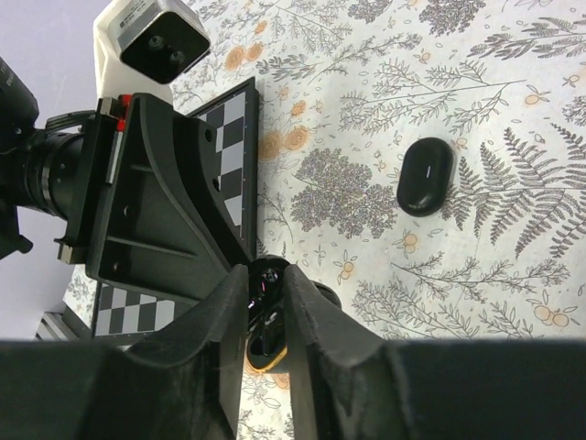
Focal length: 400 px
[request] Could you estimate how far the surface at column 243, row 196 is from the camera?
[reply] Approximately 45 cm.
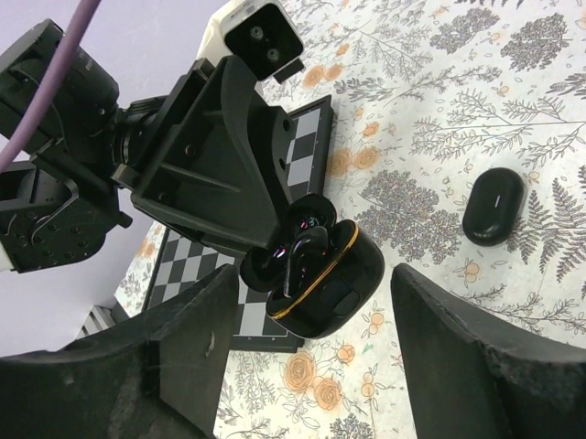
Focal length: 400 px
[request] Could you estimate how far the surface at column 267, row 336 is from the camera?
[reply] Approximately 41 cm.
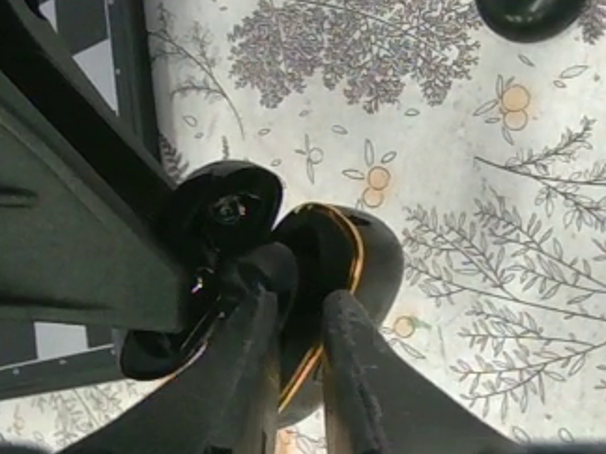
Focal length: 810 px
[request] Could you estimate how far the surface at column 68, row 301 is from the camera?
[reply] Approximately 16 cm.
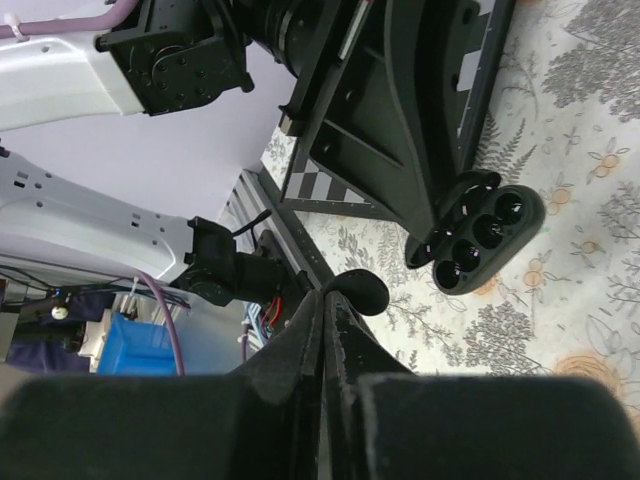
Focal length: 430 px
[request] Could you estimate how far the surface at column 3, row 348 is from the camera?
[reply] Approximately 82 cm.
